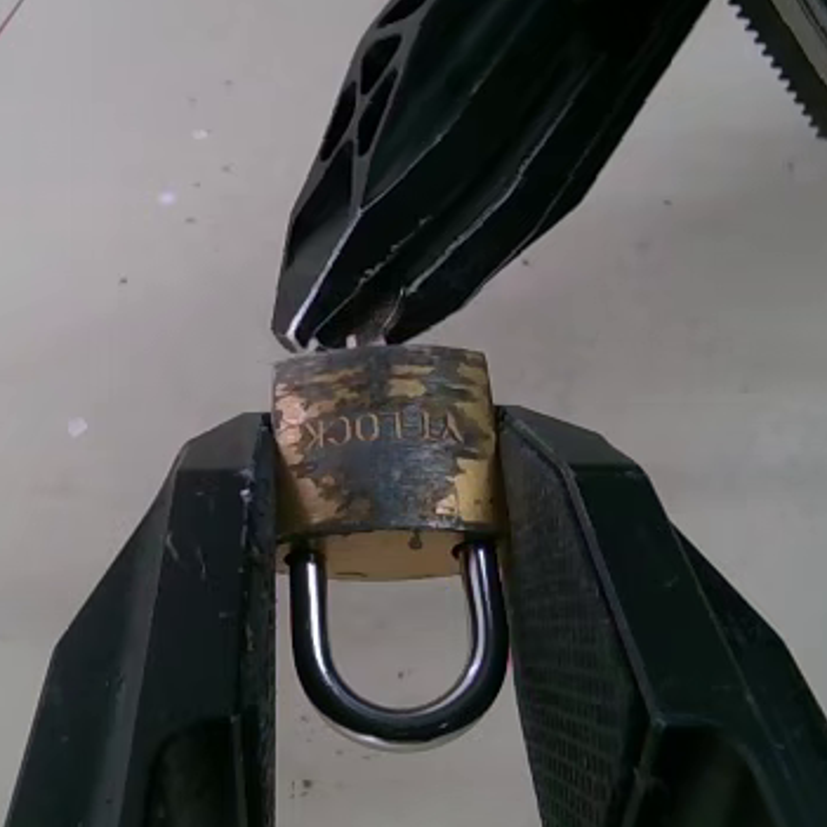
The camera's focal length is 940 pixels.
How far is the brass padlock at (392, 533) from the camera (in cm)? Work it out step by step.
True size: about 3.9 cm
Endpoints: (381, 348), (405, 748)
Size in pixels = sqrt((405 - 381)^2 + (748 - 348)^2) = 401 px
Depth = focal length * true size / size in pixels = 940 * 3.9 / 401 = 9.1 cm
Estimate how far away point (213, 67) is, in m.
0.34
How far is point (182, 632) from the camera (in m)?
0.06
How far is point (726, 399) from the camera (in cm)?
21.1
